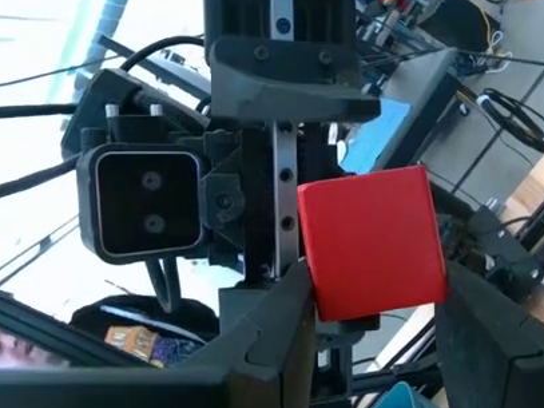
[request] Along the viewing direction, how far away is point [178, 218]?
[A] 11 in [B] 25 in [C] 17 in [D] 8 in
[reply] D
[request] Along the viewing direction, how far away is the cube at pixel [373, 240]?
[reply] 4 in
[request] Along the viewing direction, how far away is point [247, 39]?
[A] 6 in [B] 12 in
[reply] A
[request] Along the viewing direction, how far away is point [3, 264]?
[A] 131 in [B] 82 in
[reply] A
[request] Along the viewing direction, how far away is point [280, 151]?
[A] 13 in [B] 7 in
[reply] B
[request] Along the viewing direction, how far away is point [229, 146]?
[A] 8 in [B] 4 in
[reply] A
